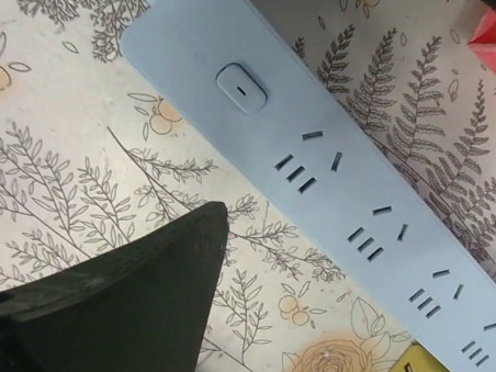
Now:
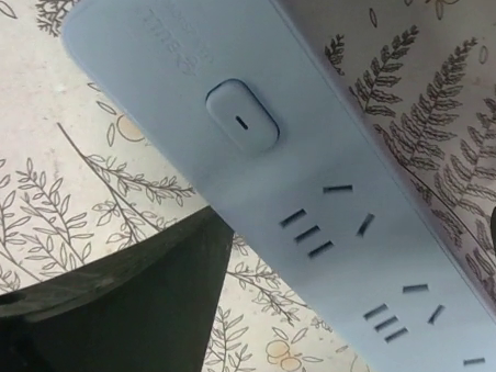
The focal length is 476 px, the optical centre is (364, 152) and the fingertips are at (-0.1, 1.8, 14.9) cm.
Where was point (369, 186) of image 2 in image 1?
[336, 132]
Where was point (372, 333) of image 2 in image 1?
[356, 254]
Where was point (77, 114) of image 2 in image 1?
[121, 118]
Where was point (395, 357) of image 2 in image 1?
[378, 274]
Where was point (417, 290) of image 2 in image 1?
[384, 212]
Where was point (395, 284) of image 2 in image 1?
[366, 208]
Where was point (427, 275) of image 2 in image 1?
[389, 199]
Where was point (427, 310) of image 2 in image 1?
[395, 229]
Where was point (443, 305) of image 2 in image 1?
[407, 224]
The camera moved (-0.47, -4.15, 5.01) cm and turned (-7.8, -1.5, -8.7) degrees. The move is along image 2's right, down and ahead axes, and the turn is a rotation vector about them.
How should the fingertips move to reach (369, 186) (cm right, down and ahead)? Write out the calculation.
In image 1: (336, 132)
Lens distortion: small
Corrected for the turn = (336, 132) rotated by (7.8, 1.5, 8.7) degrees = (356, 63)
Disparity in y = 63 − 186 = -123 px
Pixels from centre = 63 − 152 = -89 px
Depth = (focal length × move down − pixels from centre × move ahead) ÷ disparity = (476 × (-4.15) − (-89) × 5.01) ÷ (-123) = (-1975.4 − (-445.89)) ÷ (-123) = -1529.51 ÷ (-123) = 12.4 cm
Right of the camera = (x − centre x) × depth ÷ focal length = (369 − 364) × 12.4 ÷ 476 = 0.1 cm
Down from the camera = (y − centre y) × depth ÷ focal length = (186 − 152) × 12.4 ÷ 476 = 0.9 cm
Offset = (right, down, depth) − fingertips = (0.1, 0.9, 12.4) − (-0.1, 1.8, 14.9) = (0.2, -0.9, -2.5) cm
Would closing now pinch that exact spot? no
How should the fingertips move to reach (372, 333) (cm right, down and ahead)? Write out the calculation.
In image 1: (356, 254)
Lens distortion: small
Corrected for the turn = (356, 254) rotated by (7.8, 1.5, 8.7) degrees = (358, 187)
Disparity in y = 187 − 333 = -146 px
Pixels from centre = 187 − 152 = 35 px
Depth = (focal length × move down − pixels from centre × move ahead) ÷ disparity = (476 × (-4.15) − 35 × 5.01) ÷ (-146) = (-1975.4 − 175.35) ÷ (-146) = -2150.75 ÷ (-146) = 14.7 cm
Right of the camera = (x − centre x) × depth ÷ focal length = (372 − 364) × 14.7 ÷ 476 = 0.2 cm
Down from the camera = (y − centre y) × depth ÷ focal length = (333 − 152) × 14.7 ÷ 476 = 5.6 cm
Offset = (right, down, depth) − fingertips = (0.2, 5.6, 14.7) − (-0.1, 1.8, 14.9) = (0.3, 3.8, -0.2) cm
Would closing now pinch that exact spot? no
